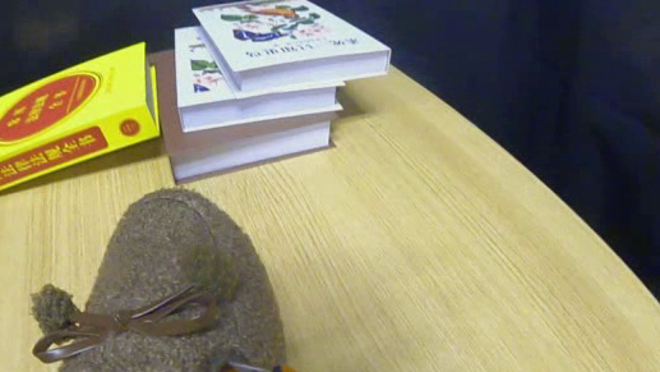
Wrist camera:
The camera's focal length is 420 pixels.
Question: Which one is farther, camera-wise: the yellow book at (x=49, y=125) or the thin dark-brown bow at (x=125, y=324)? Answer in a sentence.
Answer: The yellow book is more distant.

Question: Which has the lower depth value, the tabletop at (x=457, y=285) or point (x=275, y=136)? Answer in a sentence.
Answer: That would be the tabletop at (x=457, y=285).

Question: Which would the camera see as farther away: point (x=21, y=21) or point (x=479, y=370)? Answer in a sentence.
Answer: Point (x=21, y=21) is farther.

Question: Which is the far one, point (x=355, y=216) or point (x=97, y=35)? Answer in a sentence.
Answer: Point (x=97, y=35) is more distant.

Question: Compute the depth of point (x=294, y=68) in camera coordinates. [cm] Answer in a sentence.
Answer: I'd estimate 37.4 cm.

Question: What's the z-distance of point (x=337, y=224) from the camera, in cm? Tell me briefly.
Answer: Around 33.7 cm.

